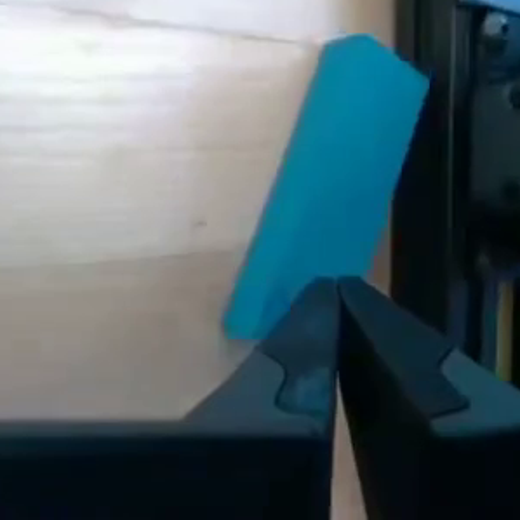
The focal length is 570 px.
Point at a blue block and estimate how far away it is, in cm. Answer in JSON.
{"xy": [322, 221], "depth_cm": 12.8}
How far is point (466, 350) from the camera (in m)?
0.14
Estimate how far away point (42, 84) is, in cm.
10.4
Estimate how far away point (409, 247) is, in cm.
14.4
